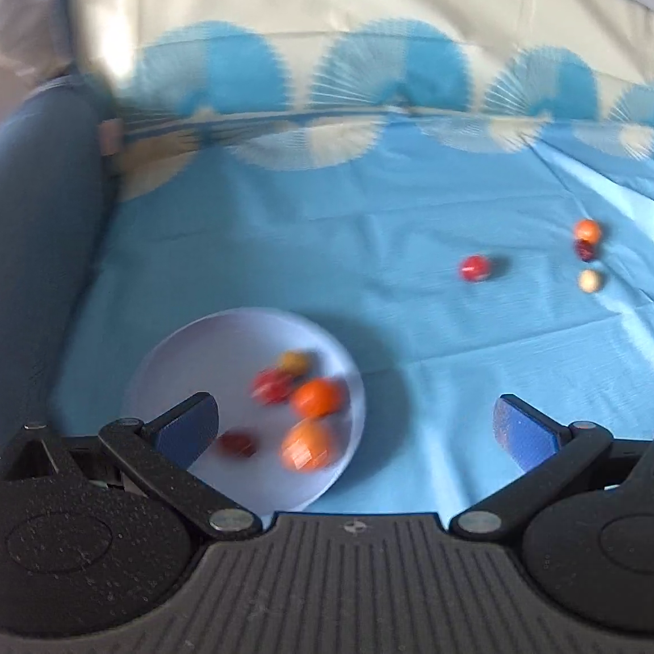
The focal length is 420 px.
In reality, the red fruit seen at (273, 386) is 3.2 cm wide.
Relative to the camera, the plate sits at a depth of 36.7 cm.
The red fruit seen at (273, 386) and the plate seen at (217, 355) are 7.1 cm apart.
